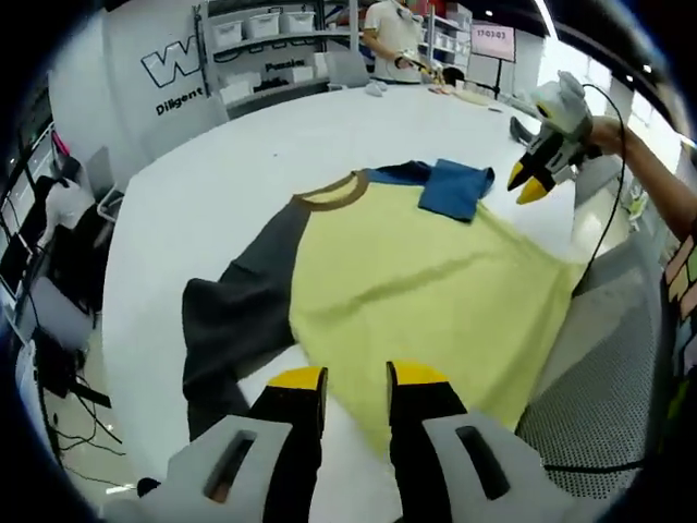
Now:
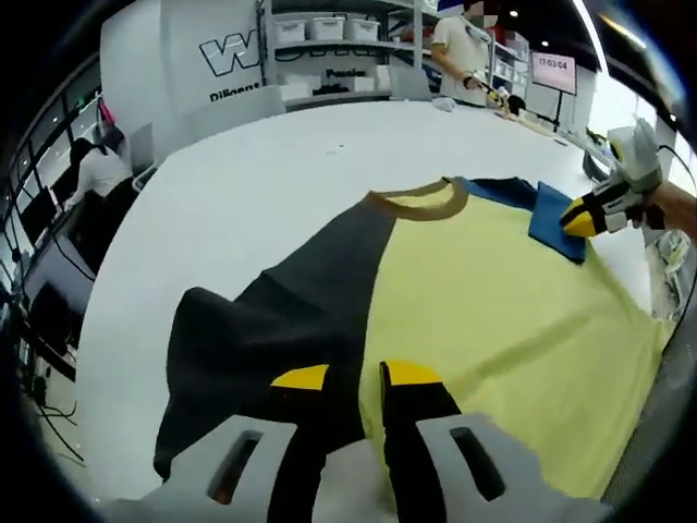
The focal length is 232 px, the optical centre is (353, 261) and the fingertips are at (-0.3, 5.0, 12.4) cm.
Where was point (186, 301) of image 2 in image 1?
[191, 287]
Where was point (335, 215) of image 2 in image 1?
[272, 215]
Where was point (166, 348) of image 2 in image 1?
[180, 320]
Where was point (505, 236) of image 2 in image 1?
[399, 211]
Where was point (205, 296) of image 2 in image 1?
[202, 281]
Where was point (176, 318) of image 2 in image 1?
[185, 299]
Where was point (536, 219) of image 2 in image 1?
[427, 193]
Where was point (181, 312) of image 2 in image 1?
[188, 294]
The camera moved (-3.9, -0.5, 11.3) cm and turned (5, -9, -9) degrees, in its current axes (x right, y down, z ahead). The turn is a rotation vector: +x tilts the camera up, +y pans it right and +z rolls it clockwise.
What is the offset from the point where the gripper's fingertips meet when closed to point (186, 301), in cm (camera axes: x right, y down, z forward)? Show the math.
Same point in image 1: (191, 287)
Lens distortion: too large to triangulate
Depth ~ 13.0 cm
Right of the camera ~ -11.7 cm
Down from the camera ~ 2.8 cm
From the fingertips = (right, down, depth) - fingertips = (-11.7, 2.8, 13.0) - (-0.3, 5.0, 12.4) = (-11.4, -2.2, 0.6) cm
Between the fingers? no
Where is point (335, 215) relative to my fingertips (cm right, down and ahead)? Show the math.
Same point in image 1: (272, 215)
Lens distortion: too large to triangulate
Depth ~ 23.6 cm
Right of the camera = (x - centre x) * depth / focal length = (335 - 353) * 23.6 / 232 = -1.8 cm
Down from the camera = (y - centre y) * depth / focal length = (215 - 261) * 23.6 / 232 = -4.7 cm
From the fingertips = (right, down, depth) - fingertips = (-1.8, -4.7, 23.6) - (-0.3, 5.0, 12.4) = (-1.5, -9.7, 11.2) cm
Between the fingers? no
